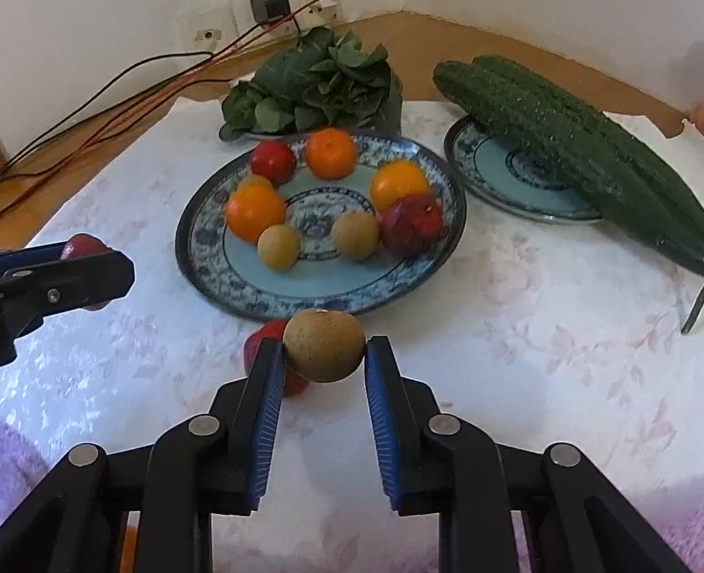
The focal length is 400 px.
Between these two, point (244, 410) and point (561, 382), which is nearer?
point (244, 410)

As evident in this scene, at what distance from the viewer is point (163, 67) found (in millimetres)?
496

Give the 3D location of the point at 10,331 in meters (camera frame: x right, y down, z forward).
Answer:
(-0.090, 0.015, 0.078)

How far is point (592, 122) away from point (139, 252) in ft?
1.069

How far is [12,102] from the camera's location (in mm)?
381

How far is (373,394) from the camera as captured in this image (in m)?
0.104

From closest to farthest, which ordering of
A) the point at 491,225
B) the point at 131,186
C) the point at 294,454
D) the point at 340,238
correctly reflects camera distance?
the point at 294,454, the point at 340,238, the point at 491,225, the point at 131,186

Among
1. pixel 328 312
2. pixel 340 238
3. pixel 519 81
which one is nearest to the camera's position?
pixel 328 312

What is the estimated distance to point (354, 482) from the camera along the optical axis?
0.489 feet

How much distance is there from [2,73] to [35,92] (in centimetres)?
6.6

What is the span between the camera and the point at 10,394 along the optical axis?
0.180m

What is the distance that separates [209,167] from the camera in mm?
312

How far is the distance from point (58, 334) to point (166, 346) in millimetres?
90

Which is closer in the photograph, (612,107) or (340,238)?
(340,238)

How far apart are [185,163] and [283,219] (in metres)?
0.157

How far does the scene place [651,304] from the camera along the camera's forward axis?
179 mm

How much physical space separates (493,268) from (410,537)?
5.60 inches

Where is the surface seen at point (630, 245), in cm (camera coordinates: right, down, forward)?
(17.4, -2.1, 20.7)

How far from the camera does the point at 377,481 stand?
0.148 meters

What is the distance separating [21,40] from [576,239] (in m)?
0.680

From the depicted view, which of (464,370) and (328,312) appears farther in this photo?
(464,370)

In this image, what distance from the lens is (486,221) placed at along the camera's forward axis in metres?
0.235

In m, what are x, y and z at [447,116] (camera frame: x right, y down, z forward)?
(0.088, -0.151, 0.332)
